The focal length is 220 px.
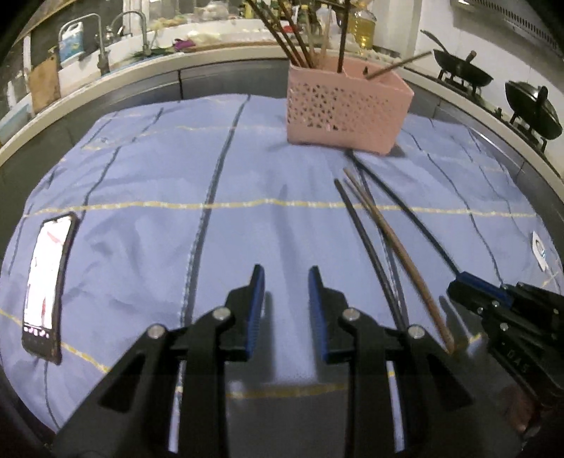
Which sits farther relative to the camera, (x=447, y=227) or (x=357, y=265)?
(x=447, y=227)

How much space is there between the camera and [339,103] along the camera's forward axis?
22.6 cm

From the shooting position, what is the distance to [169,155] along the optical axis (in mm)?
235

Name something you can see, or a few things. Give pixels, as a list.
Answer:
- lit phone [44, 285]

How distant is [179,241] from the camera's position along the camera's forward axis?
0.164 m

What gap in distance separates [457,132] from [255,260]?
63.5 cm

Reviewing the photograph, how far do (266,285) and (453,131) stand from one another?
2.042 feet

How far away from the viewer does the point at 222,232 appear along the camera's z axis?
174 millimetres

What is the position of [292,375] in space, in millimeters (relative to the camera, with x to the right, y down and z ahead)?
(4, 96, 113)

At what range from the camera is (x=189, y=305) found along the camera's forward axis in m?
0.133

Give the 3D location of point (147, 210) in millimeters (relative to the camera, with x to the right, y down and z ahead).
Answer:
(-133, -13, 179)

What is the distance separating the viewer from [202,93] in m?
0.528

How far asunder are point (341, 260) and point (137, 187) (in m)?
0.219

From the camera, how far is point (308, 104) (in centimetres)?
22.9

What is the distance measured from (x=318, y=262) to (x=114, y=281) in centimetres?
16.8

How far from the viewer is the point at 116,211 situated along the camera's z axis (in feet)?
0.566

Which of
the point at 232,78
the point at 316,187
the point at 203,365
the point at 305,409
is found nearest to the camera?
the point at 203,365

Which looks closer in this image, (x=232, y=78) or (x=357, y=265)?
(x=357, y=265)
